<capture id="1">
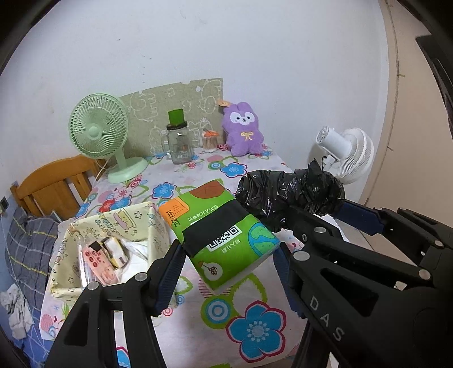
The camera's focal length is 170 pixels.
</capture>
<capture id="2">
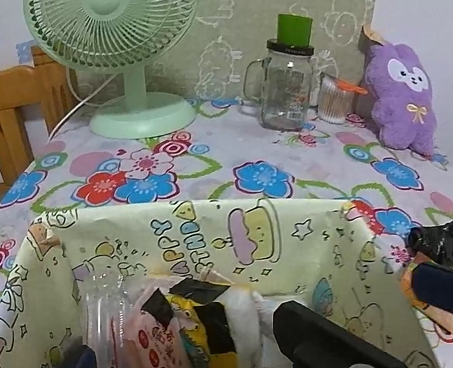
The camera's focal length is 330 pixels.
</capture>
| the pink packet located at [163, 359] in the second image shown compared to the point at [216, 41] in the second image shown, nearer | The pink packet located at [163, 359] in the second image shown |
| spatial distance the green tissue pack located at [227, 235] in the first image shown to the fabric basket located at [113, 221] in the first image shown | 26.3 centimetres |
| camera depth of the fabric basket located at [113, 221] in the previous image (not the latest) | 26.5 centimetres |
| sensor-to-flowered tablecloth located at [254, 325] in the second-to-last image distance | 19.8 centimetres |
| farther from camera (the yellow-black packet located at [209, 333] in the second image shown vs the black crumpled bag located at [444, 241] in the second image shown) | The black crumpled bag |
